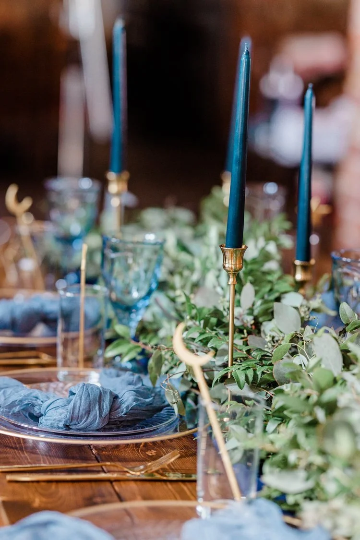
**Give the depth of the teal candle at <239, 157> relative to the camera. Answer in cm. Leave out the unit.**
116.0

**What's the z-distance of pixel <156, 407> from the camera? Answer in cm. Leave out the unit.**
122.9

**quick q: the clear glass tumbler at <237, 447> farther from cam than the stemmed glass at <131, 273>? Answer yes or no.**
no

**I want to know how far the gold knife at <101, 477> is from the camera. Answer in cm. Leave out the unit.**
107.9

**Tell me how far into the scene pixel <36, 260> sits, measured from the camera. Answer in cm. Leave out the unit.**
199.4

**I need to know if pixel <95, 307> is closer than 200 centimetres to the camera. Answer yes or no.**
yes

